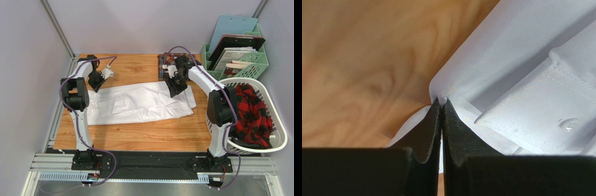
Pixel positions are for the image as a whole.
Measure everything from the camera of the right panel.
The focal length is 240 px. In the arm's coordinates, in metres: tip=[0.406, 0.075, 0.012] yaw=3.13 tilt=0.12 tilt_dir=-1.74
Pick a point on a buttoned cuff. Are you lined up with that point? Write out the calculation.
Buttoned cuff: pixel (543, 105)
Going straight down, the gripper lands at: (442, 102)
Gap right in the picture ≈ 0.060 m
Gap up in the picture ≈ 0.005 m
Picture right, in the arm's axes = (cos(yaw), sin(yaw)) = (cos(3.13), sin(3.13)) = (-1.000, 0.012)
Picture up, in the arm's axes = (-sin(yaw), cos(yaw)) = (-0.012, -1.000)
Move = gap right × picture right + gap up × picture up = 0.060 × (-1.000, 0.012) + 0.005 × (-0.012, -1.000) = (-0.060, -0.004) m
New position = tip + move = (0.406, 0.075) + (-0.060, -0.004) = (0.346, 0.071) m
Distance to move = √((-0.060)² + (-0.004)²) = 0.060 m
Lined up (within 0.02 m)? 0.060 ≥ 0.02, so no
